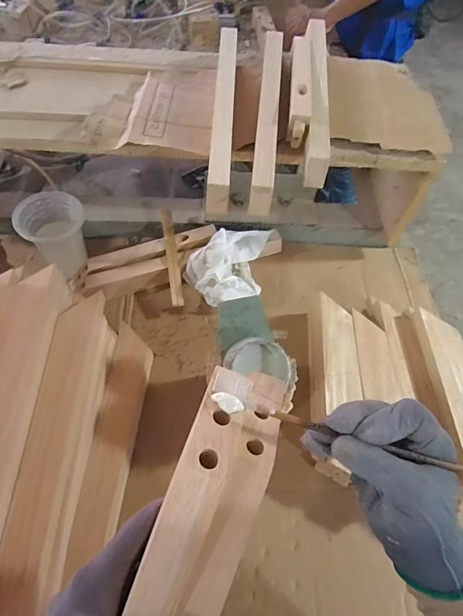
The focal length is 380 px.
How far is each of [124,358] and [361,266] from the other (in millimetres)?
544

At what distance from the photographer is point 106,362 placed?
62.0 centimetres

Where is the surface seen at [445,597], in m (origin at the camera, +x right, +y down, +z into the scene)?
(0.145, 0.196, 0.259)

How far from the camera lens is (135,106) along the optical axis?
0.653 m

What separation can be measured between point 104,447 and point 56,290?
243mm

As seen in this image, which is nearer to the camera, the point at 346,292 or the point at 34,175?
the point at 346,292

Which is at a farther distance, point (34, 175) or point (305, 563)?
point (34, 175)

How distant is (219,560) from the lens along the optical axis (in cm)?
24.2

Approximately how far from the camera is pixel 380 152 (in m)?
0.657

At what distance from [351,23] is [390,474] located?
137.4cm

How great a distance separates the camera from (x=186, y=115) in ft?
2.172

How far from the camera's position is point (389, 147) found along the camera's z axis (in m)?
0.641

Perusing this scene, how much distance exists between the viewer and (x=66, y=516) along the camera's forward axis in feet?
1.575

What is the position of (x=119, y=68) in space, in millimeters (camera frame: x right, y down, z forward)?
(-219, -471, 751)

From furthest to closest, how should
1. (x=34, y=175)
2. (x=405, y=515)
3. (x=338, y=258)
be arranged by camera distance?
(x=34, y=175) > (x=338, y=258) > (x=405, y=515)

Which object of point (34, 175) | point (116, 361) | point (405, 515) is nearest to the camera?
point (405, 515)

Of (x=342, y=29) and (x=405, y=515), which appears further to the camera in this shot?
(x=342, y=29)

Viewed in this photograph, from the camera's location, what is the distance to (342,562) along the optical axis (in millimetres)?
560

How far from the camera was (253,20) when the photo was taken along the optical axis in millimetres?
1298

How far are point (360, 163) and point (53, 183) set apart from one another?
162.0 cm

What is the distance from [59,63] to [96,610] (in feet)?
2.902

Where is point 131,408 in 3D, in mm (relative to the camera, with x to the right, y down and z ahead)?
(-158, 159, 604)

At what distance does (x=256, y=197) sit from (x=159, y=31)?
1055 millimetres
